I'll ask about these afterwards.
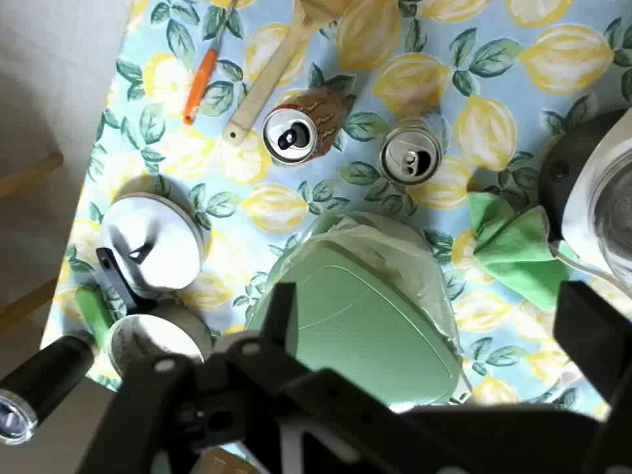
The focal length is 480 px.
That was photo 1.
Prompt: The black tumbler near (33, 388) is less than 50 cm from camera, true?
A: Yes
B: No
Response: B

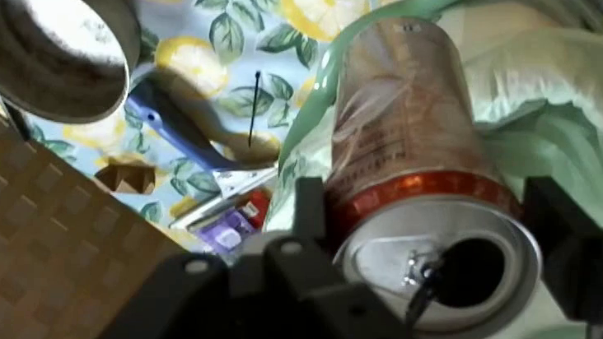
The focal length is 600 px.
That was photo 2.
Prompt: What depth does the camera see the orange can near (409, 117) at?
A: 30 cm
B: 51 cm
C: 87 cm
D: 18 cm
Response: D

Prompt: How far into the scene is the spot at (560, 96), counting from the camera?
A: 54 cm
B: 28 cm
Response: B

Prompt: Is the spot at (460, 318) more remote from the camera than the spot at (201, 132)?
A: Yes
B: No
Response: B

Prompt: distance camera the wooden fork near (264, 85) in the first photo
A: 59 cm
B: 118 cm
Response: A

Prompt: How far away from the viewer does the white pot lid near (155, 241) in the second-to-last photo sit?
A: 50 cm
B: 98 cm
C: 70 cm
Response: C

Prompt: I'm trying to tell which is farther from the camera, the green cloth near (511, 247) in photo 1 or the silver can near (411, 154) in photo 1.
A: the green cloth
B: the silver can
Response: A

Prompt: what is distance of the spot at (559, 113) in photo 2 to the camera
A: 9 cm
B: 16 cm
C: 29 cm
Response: C

